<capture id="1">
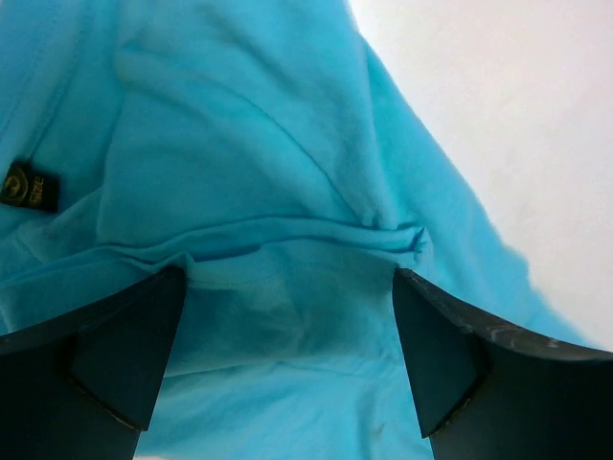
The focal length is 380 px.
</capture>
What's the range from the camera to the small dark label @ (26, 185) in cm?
The estimated depth of the small dark label @ (26, 185) from the camera is 11.9 cm.
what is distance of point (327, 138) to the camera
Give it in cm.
Measured from the camera, point (327, 138) is 14.0 cm away.
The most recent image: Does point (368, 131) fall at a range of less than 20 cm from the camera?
yes
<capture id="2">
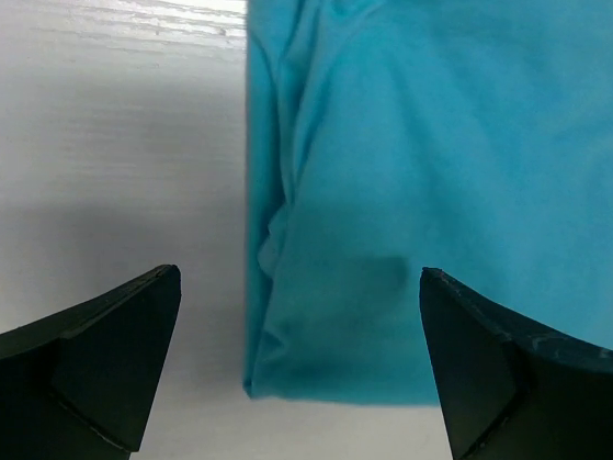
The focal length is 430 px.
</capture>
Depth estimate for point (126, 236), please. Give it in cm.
The distance from the camera to point (126, 236) is 16.8 cm.
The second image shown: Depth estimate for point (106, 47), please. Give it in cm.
As far as I can tell, point (106, 47) is 14.4 cm from the camera.
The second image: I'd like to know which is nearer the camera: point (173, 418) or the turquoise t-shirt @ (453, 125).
Between point (173, 418) and the turquoise t-shirt @ (453, 125), the one closer to the camera is the turquoise t-shirt @ (453, 125).
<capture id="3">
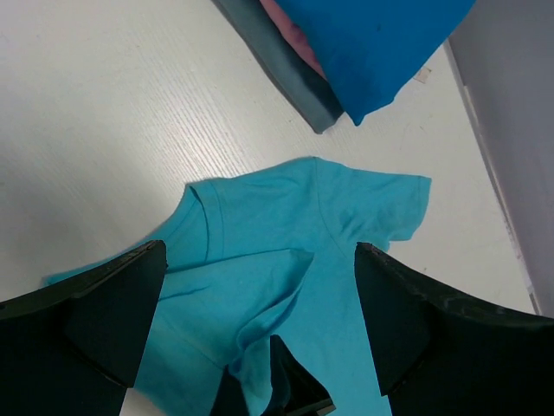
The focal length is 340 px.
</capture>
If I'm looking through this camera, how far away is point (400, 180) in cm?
Point (400, 180) is at a depth of 43.7 cm.
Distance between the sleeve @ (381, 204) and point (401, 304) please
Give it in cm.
Going straight from the sleeve @ (381, 204) to point (401, 304) covers 35.1 cm.
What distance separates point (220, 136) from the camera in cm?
The estimated depth of point (220, 136) from the camera is 34.5 cm.
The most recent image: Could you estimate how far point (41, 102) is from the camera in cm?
Point (41, 102) sits 28.5 cm from the camera.
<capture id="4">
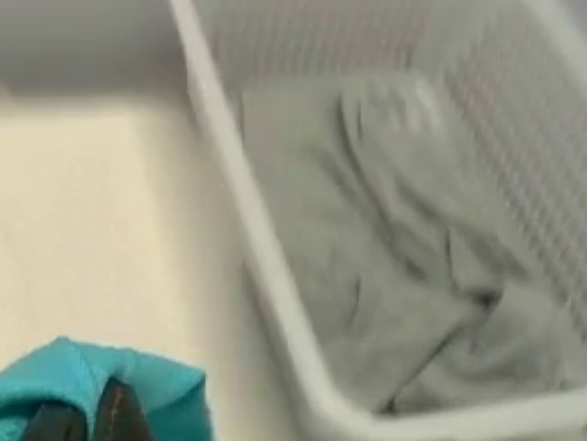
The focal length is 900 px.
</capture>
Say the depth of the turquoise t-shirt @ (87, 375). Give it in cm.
In camera coordinates, the turquoise t-shirt @ (87, 375) has a depth of 13.2 cm.
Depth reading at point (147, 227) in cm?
Point (147, 227) has a depth from the camera of 55.9 cm.
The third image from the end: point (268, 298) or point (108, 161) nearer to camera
Of point (268, 298) and point (108, 161), nearest the camera position is point (108, 161).
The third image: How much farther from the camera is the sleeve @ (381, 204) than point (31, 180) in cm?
Subtracting the depth of point (31, 180) from that of the sleeve @ (381, 204) gives 14.0 cm.
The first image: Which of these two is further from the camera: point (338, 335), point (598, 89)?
Of point (338, 335) and point (598, 89), the camera is farther from point (598, 89).
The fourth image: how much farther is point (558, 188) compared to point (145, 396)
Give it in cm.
The distance from the camera to point (558, 188) exceeds that to point (145, 396) by 47.5 cm.
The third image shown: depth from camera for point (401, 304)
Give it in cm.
The distance from the camera to point (401, 304) is 9.5 cm.
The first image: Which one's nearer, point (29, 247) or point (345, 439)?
Between point (29, 247) and point (345, 439), the one more in the foreground is point (29, 247).
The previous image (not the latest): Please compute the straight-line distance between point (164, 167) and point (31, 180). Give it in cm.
Measured in 3D, the distance from point (164, 167) to point (31, 180) is 11.2 cm.
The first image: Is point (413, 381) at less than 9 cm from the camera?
no
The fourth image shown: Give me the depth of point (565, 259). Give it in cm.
From where the picture was taken, point (565, 259) is about 60.8 cm away.
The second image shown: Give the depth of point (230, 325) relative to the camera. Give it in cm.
The range from the camera to point (230, 325) is 19.3 cm.
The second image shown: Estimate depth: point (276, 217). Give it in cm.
Along the camera's viewing axis, point (276, 217) is 17.2 cm out.
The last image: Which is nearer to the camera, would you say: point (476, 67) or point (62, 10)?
Between point (476, 67) and point (62, 10), the one closer to the camera is point (62, 10).
